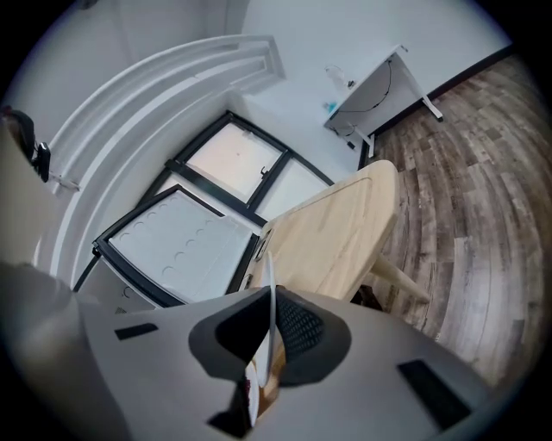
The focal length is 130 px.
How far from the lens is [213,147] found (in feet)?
3.671

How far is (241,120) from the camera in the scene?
1223mm

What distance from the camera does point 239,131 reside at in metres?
1.249

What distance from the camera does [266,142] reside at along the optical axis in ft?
4.383

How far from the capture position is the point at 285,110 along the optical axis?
3.748 feet

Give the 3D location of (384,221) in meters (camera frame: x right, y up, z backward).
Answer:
(0.119, 0.001, -0.119)

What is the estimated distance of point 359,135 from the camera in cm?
136.8

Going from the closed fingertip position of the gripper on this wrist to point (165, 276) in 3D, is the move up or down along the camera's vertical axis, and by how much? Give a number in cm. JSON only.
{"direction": "down", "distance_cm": 9.3}

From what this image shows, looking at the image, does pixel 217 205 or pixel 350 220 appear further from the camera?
pixel 217 205

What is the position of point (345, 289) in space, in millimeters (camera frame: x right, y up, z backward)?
(74, -71, -120)

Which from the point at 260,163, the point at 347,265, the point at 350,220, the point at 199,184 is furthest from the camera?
the point at 260,163

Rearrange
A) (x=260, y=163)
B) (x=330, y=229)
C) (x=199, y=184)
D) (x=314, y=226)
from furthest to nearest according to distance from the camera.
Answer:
(x=260, y=163), (x=199, y=184), (x=314, y=226), (x=330, y=229)

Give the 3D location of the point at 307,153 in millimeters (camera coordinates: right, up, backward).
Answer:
(355, 772, -1330)

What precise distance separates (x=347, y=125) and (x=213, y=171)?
5.509 ft

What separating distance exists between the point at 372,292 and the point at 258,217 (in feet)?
3.160

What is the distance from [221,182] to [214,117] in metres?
0.760

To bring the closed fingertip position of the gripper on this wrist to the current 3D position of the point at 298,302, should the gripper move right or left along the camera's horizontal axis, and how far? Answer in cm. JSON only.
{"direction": "right", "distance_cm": 2.2}

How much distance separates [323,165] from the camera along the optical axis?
1.370m

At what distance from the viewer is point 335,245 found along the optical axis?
0.174 m

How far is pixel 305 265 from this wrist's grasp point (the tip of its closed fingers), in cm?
12.0

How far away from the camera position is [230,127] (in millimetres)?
1218

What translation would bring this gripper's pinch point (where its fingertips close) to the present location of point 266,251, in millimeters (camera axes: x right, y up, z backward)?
(-23, -49, -343)

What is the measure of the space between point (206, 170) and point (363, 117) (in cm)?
195.2

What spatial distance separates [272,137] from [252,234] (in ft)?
4.192

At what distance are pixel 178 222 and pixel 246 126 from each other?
136.8 cm

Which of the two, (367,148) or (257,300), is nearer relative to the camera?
(257,300)

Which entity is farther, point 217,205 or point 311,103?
point 311,103
